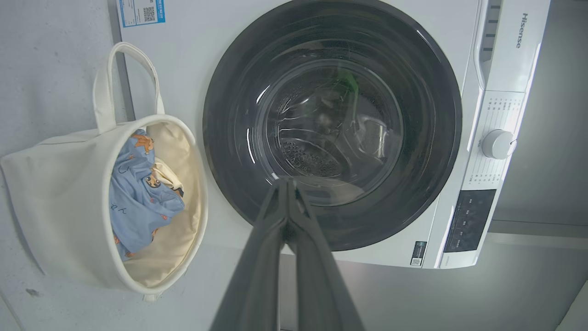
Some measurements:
**Question:** Which side of the frame should the arm head for if it wants to avoid the white knob: left or right?
**Answer:** left

**Question:** Does the right side of the frame lie nearer to the white knob than the left side does?
**Answer:** yes

